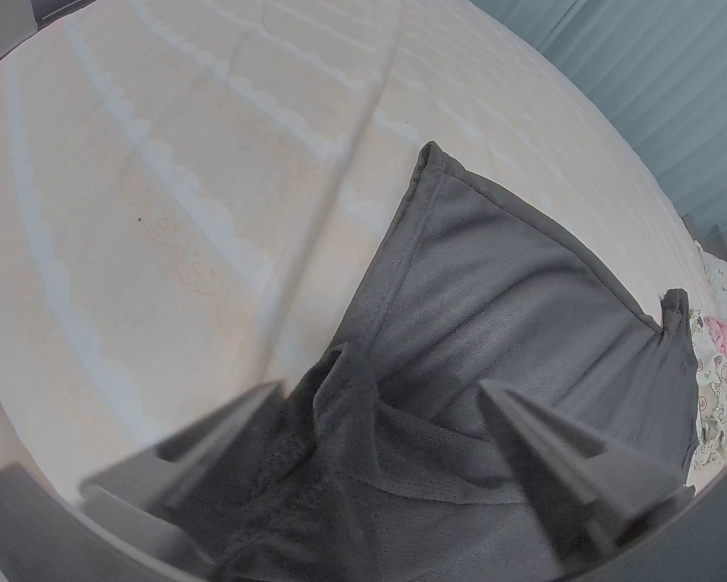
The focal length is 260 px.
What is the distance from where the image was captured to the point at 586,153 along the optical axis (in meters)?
0.315

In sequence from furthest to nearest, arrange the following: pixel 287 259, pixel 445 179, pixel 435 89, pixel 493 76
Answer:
pixel 493 76, pixel 435 89, pixel 445 179, pixel 287 259

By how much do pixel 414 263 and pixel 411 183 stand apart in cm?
5.7

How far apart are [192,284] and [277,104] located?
130 millimetres

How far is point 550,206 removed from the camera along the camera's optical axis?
0.677ft

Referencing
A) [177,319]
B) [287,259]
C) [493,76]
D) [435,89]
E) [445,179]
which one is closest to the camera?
[177,319]

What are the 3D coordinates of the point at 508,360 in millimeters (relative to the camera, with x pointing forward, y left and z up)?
(133, -80, -41)

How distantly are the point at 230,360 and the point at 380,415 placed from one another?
6.4 centimetres

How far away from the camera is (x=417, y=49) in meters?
0.240

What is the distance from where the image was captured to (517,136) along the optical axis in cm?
23.2

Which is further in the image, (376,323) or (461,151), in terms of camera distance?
(461,151)

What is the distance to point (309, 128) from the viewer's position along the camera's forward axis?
0.146 m

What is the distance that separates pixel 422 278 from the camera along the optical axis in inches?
5.15

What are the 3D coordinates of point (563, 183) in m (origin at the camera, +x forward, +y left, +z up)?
(0.234, -0.230, 0.117)

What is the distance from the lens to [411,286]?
0.128 metres

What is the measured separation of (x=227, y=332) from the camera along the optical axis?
0.101 m

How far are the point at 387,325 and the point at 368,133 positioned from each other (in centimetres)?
13.0

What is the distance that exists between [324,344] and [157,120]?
16.5cm

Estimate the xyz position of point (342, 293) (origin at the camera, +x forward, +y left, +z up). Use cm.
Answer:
(12.1, 1.0, -0.1)

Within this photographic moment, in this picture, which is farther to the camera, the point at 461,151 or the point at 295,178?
the point at 461,151

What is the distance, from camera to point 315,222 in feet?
0.419

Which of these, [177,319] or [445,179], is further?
[445,179]

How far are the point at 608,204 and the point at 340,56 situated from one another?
0.405m
